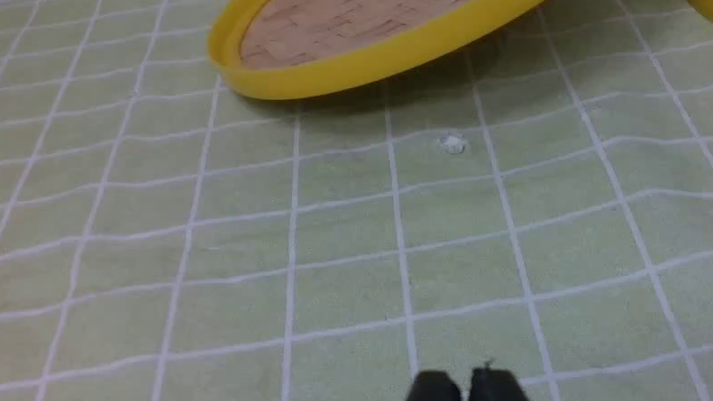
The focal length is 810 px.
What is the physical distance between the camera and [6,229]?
0.412 metres

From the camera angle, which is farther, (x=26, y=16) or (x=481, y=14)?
(x=26, y=16)

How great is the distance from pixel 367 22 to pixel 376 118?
84 mm

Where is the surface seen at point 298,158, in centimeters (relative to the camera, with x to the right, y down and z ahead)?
(-2.9, -2.1, 41.4)

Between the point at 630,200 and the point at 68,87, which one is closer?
the point at 630,200

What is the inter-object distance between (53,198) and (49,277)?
6.1 centimetres

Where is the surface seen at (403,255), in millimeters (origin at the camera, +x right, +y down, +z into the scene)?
(20, 23, 343)

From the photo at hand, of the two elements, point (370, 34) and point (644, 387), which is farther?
point (370, 34)

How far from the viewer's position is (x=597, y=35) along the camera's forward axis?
0.448 m

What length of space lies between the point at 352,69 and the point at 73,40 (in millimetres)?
265

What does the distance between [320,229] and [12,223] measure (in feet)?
0.513

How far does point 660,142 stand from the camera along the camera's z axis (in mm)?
364

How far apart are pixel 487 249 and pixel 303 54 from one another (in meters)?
0.189

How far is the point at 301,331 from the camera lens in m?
0.323

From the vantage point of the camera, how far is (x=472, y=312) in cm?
31.1

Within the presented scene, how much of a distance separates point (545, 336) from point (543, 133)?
12.6 cm

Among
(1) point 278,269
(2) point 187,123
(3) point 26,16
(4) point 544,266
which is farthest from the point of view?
(3) point 26,16

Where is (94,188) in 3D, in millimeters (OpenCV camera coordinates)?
(-130, -6, 426)

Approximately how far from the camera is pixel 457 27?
35.7 centimetres

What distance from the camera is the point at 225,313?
33.8 centimetres

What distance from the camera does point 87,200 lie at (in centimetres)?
41.8

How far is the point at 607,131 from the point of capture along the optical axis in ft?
1.240

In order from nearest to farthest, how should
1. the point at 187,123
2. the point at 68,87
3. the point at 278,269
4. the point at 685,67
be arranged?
1. the point at 278,269
2. the point at 685,67
3. the point at 187,123
4. the point at 68,87
